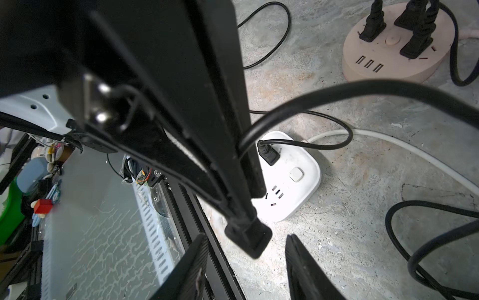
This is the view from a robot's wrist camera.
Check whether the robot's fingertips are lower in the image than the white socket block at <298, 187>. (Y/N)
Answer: Y
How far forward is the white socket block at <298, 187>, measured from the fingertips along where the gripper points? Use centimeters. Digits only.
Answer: 10.5
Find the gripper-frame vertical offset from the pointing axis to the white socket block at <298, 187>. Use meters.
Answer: down by 0.045
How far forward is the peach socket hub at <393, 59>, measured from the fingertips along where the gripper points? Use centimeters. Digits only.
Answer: 16.6
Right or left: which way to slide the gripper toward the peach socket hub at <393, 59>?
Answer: right
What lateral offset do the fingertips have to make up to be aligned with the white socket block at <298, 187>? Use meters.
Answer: right by 0.067
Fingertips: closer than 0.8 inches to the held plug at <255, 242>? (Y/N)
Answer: Y
